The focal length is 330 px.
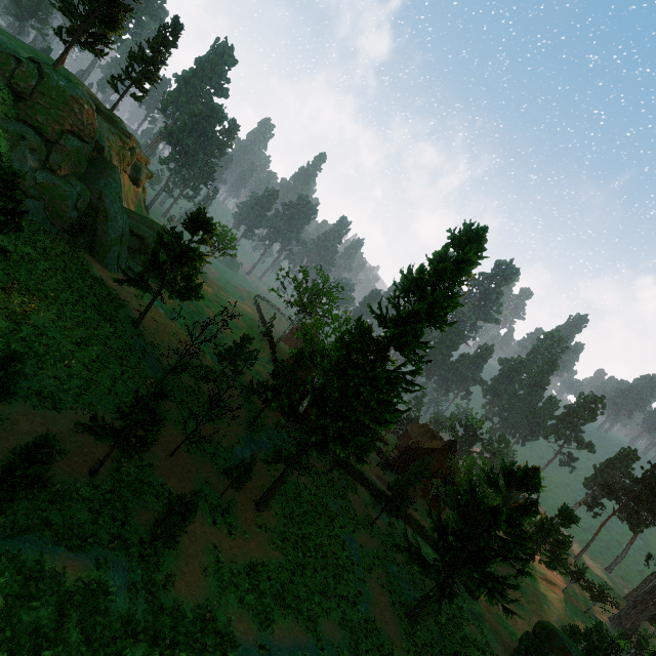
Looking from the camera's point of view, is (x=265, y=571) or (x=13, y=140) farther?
(x=13, y=140)

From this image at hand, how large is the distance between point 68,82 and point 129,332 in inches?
827

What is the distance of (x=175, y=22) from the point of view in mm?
45438

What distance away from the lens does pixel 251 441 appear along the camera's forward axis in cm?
2903

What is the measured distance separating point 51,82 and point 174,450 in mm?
30421

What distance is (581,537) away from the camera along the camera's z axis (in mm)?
78000

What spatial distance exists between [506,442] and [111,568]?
81185 mm

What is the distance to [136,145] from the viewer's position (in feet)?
155

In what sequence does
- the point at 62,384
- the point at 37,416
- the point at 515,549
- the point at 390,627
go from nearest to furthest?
the point at 37,416 < the point at 62,384 < the point at 515,549 < the point at 390,627

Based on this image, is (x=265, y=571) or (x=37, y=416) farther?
(x=265, y=571)

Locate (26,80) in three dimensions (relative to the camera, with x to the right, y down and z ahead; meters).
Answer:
(-23.58, -19.34, 25.62)

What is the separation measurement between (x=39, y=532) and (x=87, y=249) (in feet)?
91.6

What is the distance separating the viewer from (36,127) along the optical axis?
26.3 m

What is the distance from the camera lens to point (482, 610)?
1200 inches

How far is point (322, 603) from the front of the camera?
20750 millimetres

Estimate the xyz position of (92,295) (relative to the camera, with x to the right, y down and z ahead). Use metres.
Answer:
(-18.28, -2.51, 25.48)

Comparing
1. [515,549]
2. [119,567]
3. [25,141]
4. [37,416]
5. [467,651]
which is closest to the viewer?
[119,567]

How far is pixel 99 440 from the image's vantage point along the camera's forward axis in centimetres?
1509

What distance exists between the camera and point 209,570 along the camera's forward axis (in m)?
17.6

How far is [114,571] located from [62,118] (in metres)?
33.1

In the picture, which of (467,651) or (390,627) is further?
(467,651)

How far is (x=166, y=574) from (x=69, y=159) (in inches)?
1276

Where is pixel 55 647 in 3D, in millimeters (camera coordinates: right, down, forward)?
(-8368, 9818, 10086)
